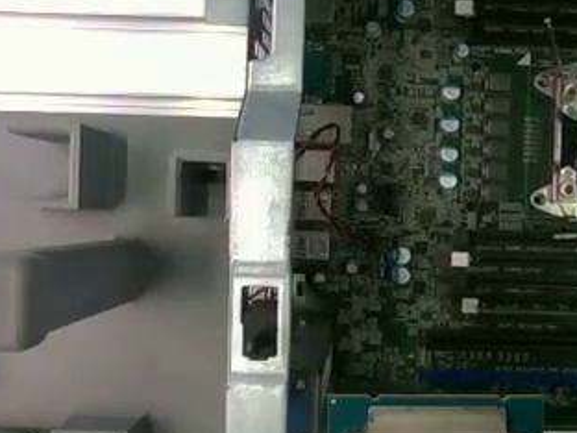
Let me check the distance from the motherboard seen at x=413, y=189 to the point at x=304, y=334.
9.1 centimeters
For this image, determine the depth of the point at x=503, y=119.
33.5 centimeters
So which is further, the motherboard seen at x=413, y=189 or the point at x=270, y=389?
the motherboard seen at x=413, y=189
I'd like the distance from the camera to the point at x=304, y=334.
30.5 centimeters
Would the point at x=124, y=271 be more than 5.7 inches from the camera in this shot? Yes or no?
yes
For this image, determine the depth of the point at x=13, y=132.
34.5 centimeters
